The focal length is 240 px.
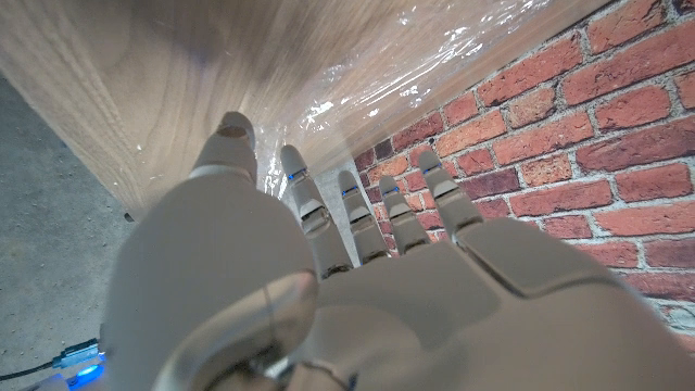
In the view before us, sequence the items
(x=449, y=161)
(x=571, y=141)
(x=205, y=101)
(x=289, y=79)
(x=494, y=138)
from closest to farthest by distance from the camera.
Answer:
(x=205, y=101) → (x=289, y=79) → (x=571, y=141) → (x=494, y=138) → (x=449, y=161)

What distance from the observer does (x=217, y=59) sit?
0.139 m

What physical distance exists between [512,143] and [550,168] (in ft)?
0.307

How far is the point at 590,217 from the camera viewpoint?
0.532 m

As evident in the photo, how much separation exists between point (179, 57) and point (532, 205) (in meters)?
0.739

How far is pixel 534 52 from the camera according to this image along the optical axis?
1.679 feet

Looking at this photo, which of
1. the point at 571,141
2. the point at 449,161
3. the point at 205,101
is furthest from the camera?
the point at 449,161

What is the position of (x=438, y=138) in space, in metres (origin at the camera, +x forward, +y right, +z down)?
(0.722, 0.288, -0.173)

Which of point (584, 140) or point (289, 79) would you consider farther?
point (584, 140)

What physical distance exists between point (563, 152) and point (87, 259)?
3.818 ft

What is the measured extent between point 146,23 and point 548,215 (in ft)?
2.508

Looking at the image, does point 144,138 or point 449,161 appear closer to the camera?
point 144,138

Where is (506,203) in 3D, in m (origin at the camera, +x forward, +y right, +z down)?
(0.643, 0.439, 0.006)

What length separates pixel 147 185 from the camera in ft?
0.890

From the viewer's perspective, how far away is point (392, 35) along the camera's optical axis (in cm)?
19.9

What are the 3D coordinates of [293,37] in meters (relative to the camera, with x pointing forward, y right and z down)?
(0.150, -0.030, -0.094)

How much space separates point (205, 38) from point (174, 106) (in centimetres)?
6.2

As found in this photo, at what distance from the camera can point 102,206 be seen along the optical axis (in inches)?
25.20

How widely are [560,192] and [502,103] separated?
0.758ft

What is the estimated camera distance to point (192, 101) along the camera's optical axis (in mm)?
165

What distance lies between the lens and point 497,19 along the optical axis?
0.858ft

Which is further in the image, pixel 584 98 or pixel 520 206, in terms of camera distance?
pixel 520 206

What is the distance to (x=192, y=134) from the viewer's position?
207 mm
